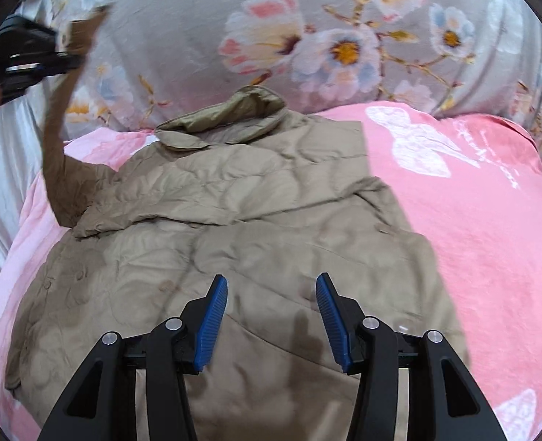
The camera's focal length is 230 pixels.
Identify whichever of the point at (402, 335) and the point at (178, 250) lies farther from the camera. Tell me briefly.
The farther one is the point at (178, 250).
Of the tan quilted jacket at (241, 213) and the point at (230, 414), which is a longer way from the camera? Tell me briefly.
The tan quilted jacket at (241, 213) is deeper.
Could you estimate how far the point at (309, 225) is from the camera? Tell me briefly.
0.204 metres from the camera.
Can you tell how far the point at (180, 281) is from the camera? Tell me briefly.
I'd say 0.172 metres.
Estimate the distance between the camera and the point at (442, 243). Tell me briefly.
Estimated at 0.188 metres.
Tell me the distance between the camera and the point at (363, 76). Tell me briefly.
About 0.419 metres from the camera.
